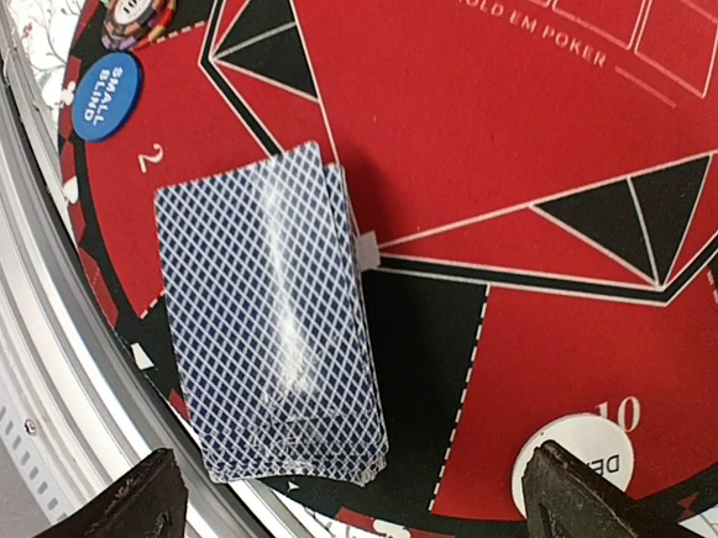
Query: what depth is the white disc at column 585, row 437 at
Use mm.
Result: 126
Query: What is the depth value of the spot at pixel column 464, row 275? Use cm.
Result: 13.9
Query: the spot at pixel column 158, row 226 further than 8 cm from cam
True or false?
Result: True
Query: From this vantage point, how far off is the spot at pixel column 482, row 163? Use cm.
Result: 13.8
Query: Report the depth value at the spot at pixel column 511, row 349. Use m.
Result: 0.135
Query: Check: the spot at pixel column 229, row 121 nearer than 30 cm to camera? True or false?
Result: True
